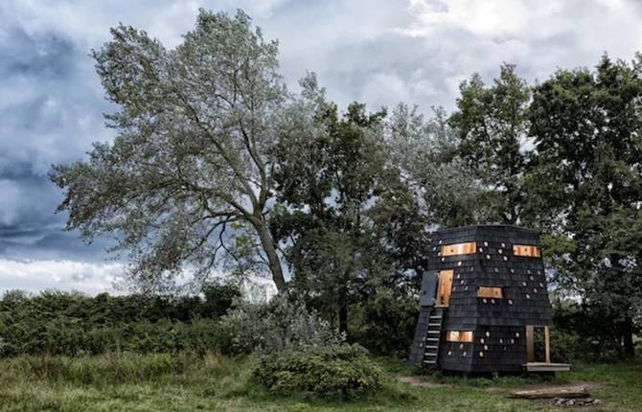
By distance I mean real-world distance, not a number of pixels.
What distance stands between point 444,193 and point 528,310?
5.87 metres

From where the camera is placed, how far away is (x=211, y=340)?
17984mm

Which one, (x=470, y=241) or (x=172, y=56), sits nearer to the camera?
(x=470, y=241)

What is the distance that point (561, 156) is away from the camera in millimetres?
22688

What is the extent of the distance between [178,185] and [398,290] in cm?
854

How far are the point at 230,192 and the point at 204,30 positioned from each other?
18.9ft

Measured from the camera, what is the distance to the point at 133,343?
17.1 meters

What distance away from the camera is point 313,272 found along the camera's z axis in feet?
72.7

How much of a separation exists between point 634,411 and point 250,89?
15.4 meters

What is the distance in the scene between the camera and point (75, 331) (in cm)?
1705

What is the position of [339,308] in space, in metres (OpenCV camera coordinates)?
(0.67, 3.64, 22.06)

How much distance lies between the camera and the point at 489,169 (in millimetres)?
23516

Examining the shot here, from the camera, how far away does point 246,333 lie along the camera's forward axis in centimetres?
1692

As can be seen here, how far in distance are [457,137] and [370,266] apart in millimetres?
6351

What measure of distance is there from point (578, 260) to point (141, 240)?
15.0 meters

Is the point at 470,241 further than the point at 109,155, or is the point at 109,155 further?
the point at 109,155

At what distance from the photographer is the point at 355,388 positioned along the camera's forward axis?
1205 centimetres

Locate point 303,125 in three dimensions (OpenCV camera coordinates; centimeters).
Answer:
(-63, -284, 2192)

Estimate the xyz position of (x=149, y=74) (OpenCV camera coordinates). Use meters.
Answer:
(-5.92, -4.54, 21.27)

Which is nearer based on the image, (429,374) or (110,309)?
(429,374)

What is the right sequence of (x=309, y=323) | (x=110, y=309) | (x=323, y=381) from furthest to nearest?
(x=110, y=309) > (x=309, y=323) > (x=323, y=381)

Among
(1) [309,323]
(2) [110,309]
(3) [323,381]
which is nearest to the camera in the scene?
(3) [323,381]

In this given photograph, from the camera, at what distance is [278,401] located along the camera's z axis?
11.6 metres
